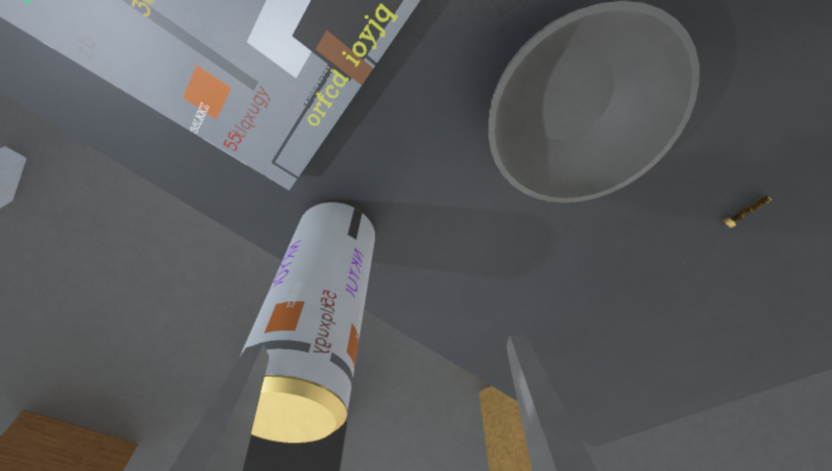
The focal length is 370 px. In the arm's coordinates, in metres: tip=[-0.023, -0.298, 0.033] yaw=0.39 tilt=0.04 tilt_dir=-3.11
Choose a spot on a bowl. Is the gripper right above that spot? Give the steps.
Bowl: at (593, 101)
Spot straight below the gripper: (402, 166)
Gap right in the picture ≈ 0.107 m
Gap up in the picture ≈ 0.040 m
Picture right, in the arm's axes = (cos(yaw), sin(yaw)) = (cos(0.39), sin(0.39)) = (0.925, 0.380)
Picture up, in the arm's axes = (-sin(yaw), cos(yaw)) = (-0.380, 0.925)
Move = gap right × picture right + gap up × picture up = 0.107 × (0.925, 0.380) + 0.040 × (-0.380, 0.925) = (0.084, 0.078) m
New position = tip + move = (-0.023, -0.298) + (0.084, 0.078) = (0.061, -0.220) m
Length of the move = √(0.084² + 0.078²) = 0.115 m
Lined up (within 0.02 m)? 0.115 ≥ 0.02, so no
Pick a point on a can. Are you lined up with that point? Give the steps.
Can: at (313, 325)
Spot straight below the gripper: (402, 166)
Gap right in the picture ≈ -0.037 m
Gap up in the picture ≈ -0.025 m
Picture right, in the arm's axes = (cos(yaw), sin(yaw)) = (cos(0.39), sin(0.39)) = (0.925, 0.380)
Picture up, in the arm's axes = (-sin(yaw), cos(yaw)) = (-0.380, 0.925)
Move = gap right × picture right + gap up × picture up = -0.037 × (0.925, 0.380) + (-0.025) × (-0.380, 0.925) = (-0.025, -0.037) m
New position = tip + move = (-0.023, -0.298) + (-0.025, -0.037) = (-0.048, -0.335) m
Length of the move = √((-0.025)² + (-0.037)²) = 0.045 m
Lined up (within 0.02 m)? 0.045 ≥ 0.02, so no
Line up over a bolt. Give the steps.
Bolt: at (746, 211)
Spot straight below the gripper: (402, 166)
Gap right in the picture ≈ 0.227 m
Gap up in the picture ≈ -0.034 m
Picture right, in the arm's axes = (cos(yaw), sin(yaw)) = (cos(0.39), sin(0.39)) = (0.925, 0.380)
Picture up, in the arm's axes = (-sin(yaw), cos(yaw)) = (-0.380, 0.925)
Move = gap right × picture right + gap up × picture up = 0.227 × (0.925, 0.380) + (-0.034) × (-0.380, 0.925) = (0.223, 0.055) m
New position = tip + move = (-0.023, -0.298) + (0.223, 0.055) = (0.200, -0.243) m
Length of the move = √(0.223² + 0.055²) = 0.230 m
Lined up before moving (within 0.02 m)? 0.230 ≥ 0.02, so no
